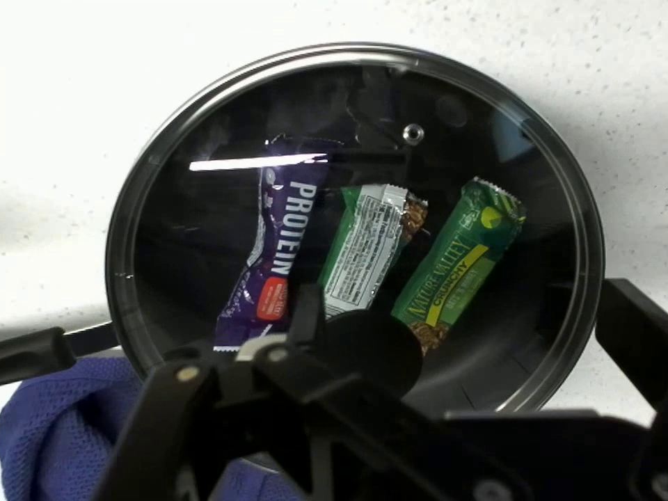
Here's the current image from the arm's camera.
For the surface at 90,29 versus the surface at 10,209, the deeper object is the surface at 10,209.
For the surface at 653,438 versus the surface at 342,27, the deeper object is the surface at 342,27.
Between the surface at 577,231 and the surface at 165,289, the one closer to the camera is the surface at 577,231.
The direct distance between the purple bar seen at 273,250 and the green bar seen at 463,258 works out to 11.8 cm.
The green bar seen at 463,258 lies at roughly 31.5 cm from the camera.
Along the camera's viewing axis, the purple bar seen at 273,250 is 31.0 cm out.
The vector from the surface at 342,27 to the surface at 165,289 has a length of 19.4 cm.
